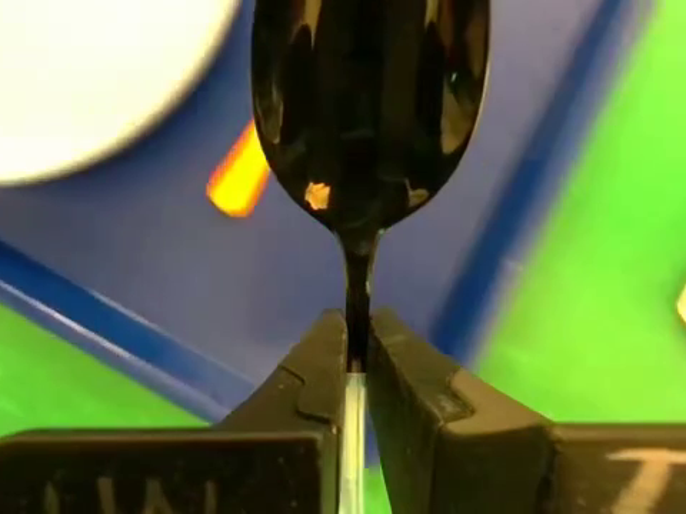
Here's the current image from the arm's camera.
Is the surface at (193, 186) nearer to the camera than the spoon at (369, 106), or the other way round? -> spoon at (369, 106)
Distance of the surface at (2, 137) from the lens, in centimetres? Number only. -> 23.1
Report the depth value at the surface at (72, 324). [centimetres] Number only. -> 23.2
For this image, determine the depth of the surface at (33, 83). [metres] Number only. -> 0.234
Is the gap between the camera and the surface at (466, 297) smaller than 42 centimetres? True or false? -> True
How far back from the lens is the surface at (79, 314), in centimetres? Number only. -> 23.2
